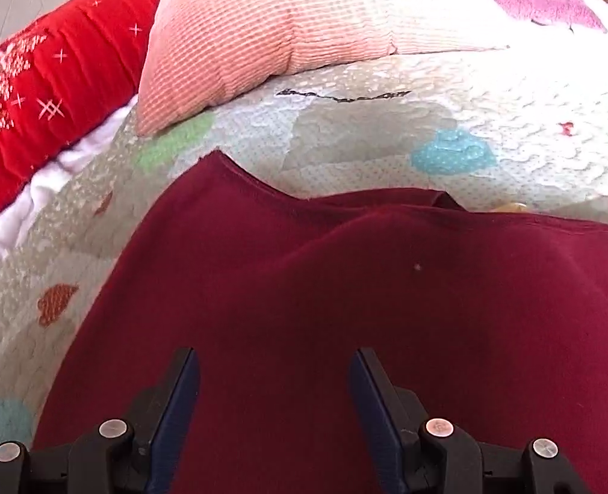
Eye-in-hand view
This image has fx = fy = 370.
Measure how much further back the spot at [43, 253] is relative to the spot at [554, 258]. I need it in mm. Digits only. 154
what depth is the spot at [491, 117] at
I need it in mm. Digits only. 247
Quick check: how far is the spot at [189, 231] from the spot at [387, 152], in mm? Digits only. 140
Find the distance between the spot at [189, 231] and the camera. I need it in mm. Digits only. 198
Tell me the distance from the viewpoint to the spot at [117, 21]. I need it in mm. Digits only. 421
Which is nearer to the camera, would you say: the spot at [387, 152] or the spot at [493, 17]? spot at [387, 152]
